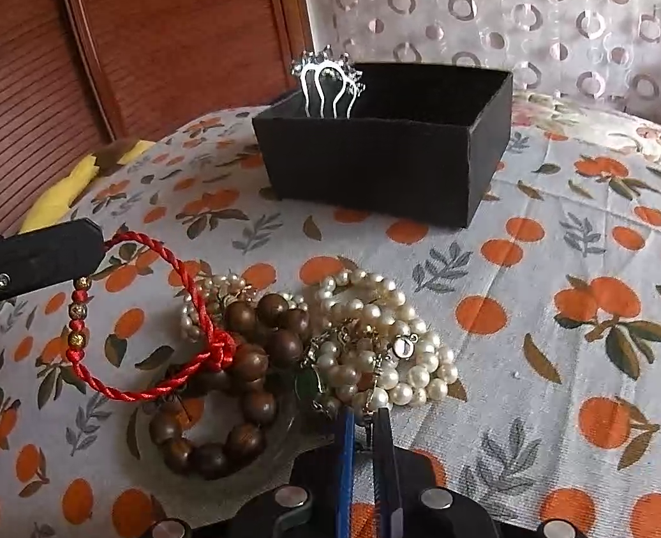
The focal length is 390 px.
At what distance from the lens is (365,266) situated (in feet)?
0.62

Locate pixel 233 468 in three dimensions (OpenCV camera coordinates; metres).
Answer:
(-0.035, 0.068, 0.121)

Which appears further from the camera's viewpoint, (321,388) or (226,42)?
(226,42)

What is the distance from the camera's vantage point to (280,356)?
13.4 cm

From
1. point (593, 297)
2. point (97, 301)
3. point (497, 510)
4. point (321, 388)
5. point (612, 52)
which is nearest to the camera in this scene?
point (497, 510)

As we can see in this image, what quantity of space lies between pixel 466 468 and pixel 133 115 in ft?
3.33

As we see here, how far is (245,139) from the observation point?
354mm

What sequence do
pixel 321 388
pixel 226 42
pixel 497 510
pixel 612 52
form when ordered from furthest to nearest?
pixel 612 52, pixel 226 42, pixel 321 388, pixel 497 510

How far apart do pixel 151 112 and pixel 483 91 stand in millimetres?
905

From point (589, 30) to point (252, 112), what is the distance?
186.3 cm

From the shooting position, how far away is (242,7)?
1.02m

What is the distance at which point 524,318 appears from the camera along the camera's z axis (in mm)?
148

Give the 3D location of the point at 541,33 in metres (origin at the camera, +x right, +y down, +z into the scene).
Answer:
(0.982, -1.205, 1.477)

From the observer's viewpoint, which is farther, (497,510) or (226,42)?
(226,42)

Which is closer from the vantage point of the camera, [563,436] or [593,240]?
[563,436]

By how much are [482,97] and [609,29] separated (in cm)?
187.4

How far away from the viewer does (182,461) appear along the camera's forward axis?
119 mm

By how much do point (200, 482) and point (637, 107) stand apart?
7.267 feet

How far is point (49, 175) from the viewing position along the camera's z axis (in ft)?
2.36

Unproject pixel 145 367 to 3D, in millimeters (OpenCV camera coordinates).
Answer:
(-89, 44, 169)

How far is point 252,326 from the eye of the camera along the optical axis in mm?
152

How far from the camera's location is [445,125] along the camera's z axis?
162 millimetres

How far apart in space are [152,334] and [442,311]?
0.14 metres
